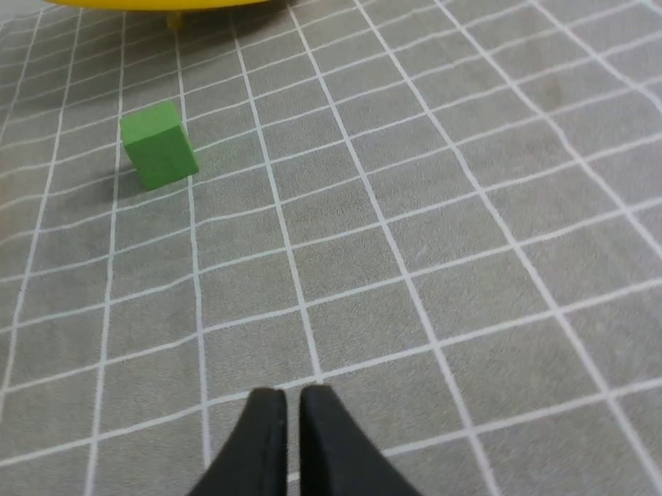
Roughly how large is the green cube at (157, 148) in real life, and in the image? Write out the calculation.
Real size ≈ 4.8 cm
Edge pixels: (143, 109), (170, 182)
Size in the image = sqrt((170 - 143)^2 + (182 - 109)^2) = 78 px
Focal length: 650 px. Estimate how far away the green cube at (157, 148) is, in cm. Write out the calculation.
Distance = focal length * real size / size in the image = 650 * 4.8 / 78 = 40.0 cm
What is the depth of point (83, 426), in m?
0.283
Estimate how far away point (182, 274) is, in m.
0.340
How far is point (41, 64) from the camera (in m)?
0.617
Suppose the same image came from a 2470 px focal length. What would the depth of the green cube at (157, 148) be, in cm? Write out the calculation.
Distance = focal length * real size / size in the image = 2470 * 4.8 / 78 = 152.0 cm
